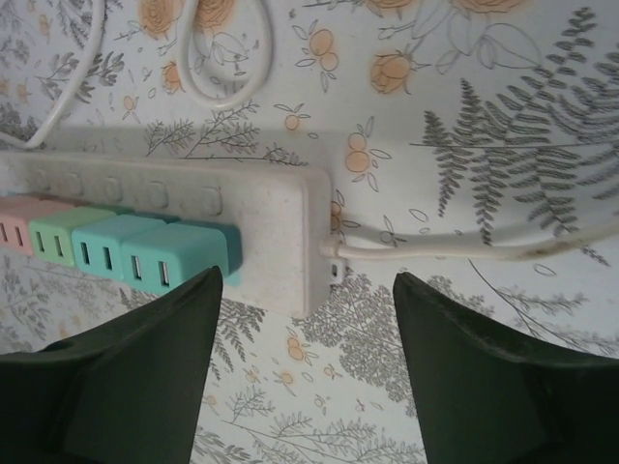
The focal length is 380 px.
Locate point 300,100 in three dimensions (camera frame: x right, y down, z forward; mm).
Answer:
(-6, -69, 201)

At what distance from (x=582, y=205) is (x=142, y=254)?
0.192m

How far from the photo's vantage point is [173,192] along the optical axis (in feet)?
0.729

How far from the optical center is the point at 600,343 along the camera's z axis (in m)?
0.165

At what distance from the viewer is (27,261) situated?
399mm

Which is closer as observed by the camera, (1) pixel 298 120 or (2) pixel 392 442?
(1) pixel 298 120

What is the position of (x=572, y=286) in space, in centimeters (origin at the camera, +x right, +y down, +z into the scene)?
(11.3, 2.4, 16.4)

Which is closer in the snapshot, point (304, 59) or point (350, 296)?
point (304, 59)

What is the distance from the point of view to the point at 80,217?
0.223m

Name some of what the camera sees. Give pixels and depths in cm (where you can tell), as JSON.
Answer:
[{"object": "cord", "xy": [455, 249]}, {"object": "teal plug", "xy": [181, 257], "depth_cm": 17.0}]

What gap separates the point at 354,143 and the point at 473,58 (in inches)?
2.54

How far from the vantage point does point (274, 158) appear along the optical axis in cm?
21.9

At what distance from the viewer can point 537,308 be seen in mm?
173

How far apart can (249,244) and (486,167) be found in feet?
0.401

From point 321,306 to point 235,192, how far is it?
87 millimetres

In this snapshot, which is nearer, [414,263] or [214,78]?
[414,263]

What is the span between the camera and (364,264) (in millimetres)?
210

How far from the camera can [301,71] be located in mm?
197
